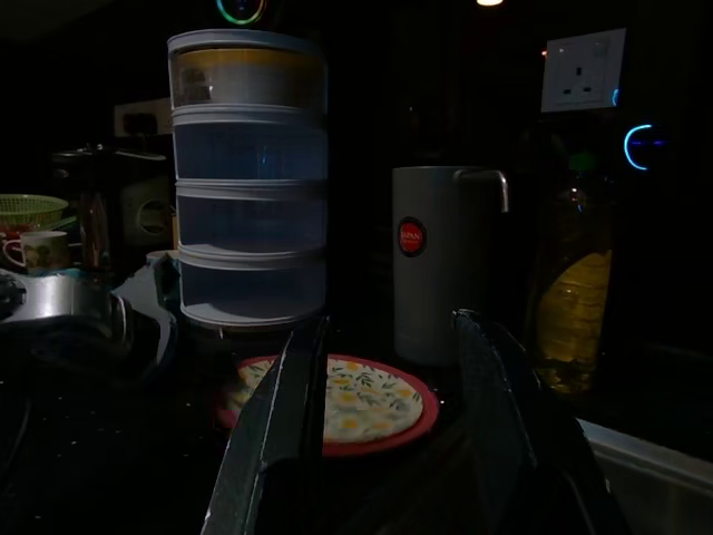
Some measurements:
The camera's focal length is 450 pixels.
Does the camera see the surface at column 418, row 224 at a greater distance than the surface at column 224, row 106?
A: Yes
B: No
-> B
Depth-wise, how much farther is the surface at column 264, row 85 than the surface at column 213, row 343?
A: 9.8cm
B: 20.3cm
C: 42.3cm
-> B
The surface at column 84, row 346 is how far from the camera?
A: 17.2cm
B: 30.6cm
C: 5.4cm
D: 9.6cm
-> B
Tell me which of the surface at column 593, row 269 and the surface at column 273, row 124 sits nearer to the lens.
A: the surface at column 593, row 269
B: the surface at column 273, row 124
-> A
